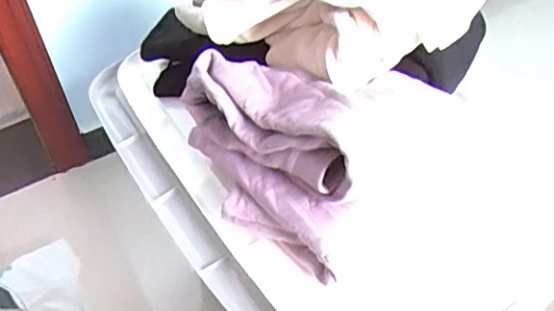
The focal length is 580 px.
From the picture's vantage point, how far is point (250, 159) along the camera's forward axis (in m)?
0.642

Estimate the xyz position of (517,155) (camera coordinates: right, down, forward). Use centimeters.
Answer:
(29.4, 0.1, 70.3)

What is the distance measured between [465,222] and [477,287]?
7.2 centimetres

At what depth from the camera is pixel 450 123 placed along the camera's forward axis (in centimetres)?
65.6

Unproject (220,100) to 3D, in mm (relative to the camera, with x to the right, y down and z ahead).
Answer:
(-61, -60, 623)

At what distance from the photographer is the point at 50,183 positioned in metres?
1.285

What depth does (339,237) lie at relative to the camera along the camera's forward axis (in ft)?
1.888

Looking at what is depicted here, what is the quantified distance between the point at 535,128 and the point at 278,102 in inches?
13.94

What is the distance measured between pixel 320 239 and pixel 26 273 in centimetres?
68.3

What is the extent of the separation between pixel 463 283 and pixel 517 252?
0.081 meters

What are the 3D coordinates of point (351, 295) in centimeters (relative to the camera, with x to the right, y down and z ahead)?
(7.7, 14.4, 59.2)

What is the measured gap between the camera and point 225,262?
0.679 metres

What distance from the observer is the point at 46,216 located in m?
1.237

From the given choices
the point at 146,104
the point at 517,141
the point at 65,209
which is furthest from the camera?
the point at 65,209

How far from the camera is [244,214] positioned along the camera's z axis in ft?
2.127

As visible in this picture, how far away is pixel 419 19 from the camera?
5.314 feet

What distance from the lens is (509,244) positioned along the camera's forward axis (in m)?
0.653

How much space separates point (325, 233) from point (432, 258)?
5.21 inches

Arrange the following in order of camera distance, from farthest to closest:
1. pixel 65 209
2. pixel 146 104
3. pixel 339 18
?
pixel 65 209 → pixel 146 104 → pixel 339 18

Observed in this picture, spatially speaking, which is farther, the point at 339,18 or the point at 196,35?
the point at 196,35

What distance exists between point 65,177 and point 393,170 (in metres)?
0.938

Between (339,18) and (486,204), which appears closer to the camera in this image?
(339,18)

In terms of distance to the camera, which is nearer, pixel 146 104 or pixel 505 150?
pixel 505 150
